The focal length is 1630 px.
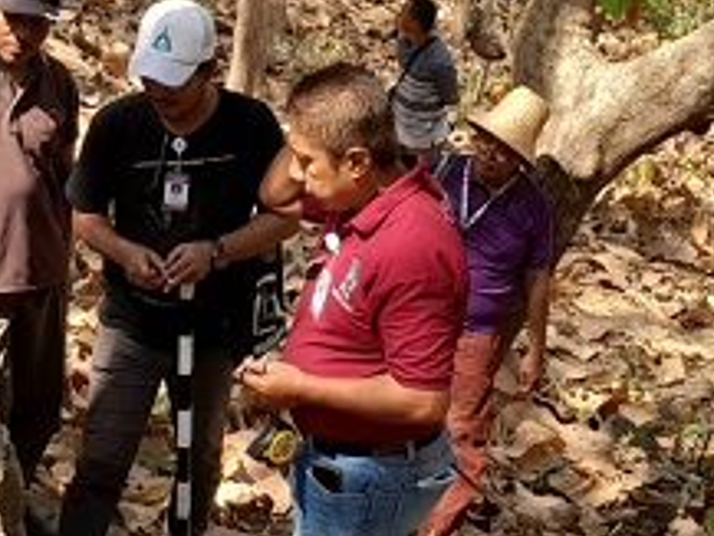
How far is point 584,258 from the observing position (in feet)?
35.8

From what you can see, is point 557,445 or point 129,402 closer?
point 129,402

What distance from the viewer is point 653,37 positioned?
17.0 meters

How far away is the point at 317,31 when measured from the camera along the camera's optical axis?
15.2 m

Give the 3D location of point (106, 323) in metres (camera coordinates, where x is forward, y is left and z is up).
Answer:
(4.80, 0.74, -0.16)

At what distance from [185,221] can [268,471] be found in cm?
232

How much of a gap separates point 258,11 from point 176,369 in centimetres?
439

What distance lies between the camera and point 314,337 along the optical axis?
13.5 feet

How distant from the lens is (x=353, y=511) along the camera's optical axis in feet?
13.6

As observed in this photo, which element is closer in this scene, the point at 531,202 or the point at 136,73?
the point at 136,73

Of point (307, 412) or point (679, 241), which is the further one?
point (679, 241)

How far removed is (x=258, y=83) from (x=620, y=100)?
316cm

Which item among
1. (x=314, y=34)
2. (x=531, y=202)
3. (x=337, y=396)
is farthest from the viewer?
(x=314, y=34)

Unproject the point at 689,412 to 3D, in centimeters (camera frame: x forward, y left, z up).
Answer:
(858, -175, -76)

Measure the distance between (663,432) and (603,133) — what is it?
83.7 inches

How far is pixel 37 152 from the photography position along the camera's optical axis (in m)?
4.82

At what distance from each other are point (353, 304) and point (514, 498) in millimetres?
3433

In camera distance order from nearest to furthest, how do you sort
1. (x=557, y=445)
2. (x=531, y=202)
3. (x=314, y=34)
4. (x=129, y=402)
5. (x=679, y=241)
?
(x=129, y=402), (x=531, y=202), (x=557, y=445), (x=679, y=241), (x=314, y=34)

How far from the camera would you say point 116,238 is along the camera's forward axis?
4.67m

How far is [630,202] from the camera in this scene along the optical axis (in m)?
11.9

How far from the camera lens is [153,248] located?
477cm

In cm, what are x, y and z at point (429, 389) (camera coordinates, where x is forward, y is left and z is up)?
(396, -18, -30)

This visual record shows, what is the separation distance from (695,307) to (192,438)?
234 inches
